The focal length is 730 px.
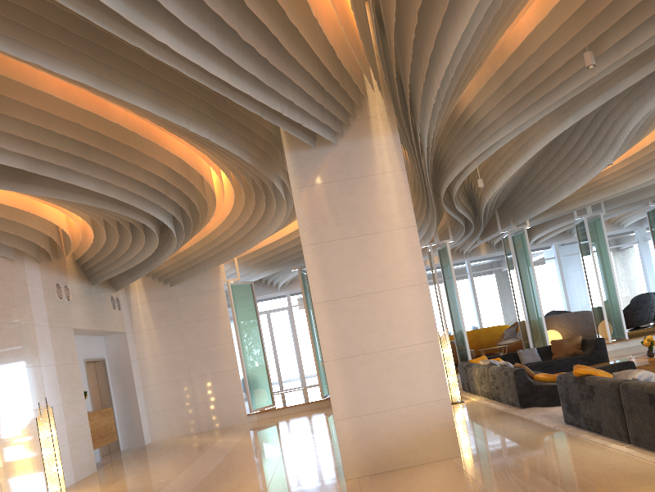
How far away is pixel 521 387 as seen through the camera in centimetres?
1005

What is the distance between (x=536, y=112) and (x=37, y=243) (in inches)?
300

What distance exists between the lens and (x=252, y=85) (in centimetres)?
611

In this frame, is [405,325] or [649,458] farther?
[405,325]

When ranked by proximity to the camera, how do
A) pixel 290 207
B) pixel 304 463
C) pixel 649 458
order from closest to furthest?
pixel 649 458, pixel 304 463, pixel 290 207

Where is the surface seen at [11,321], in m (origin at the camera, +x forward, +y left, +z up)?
(10.88, 4.58, -1.12)

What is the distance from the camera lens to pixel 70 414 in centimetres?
1239

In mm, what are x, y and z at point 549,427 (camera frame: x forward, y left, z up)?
(8145, -2577, -2099)

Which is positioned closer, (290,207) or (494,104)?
(494,104)

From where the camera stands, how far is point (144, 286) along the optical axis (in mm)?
17603

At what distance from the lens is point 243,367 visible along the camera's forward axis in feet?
57.0

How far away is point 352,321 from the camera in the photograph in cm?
766

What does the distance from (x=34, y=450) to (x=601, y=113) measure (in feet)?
30.7

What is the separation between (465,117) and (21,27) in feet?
18.6

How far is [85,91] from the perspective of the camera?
273 inches

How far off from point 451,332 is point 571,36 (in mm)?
18916

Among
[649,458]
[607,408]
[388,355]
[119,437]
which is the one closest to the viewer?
[649,458]

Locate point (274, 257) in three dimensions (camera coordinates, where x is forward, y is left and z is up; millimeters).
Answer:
(17609, 1259, -294)

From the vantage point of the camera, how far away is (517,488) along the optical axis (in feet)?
18.4

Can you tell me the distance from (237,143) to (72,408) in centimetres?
714

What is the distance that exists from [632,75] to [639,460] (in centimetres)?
403

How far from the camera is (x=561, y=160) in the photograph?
12.6 meters

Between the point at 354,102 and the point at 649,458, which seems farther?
the point at 354,102
